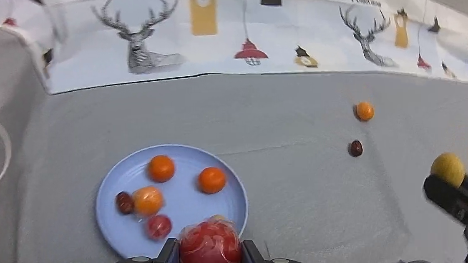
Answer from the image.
**Disregarding distance from the camera, which is smaller: the yellow-green fruit at (446,166) or the orange fruit at (162,166)?**
The yellow-green fruit.

**The yellow-green fruit at (446,166) doesn't move. Which direction in the frame, up or down, does the red fruit at (210,253) have to travel to reach it?**
Up.

**From the camera's view, does the yellow-green fruit at (446,166) sit to the right or to the left of the orange fruit at (162,166)?**
Right.

**With the yellow-green fruit at (446,166) as the reference, is the red fruit at (210,253) to its left or right in the image?**
Left.

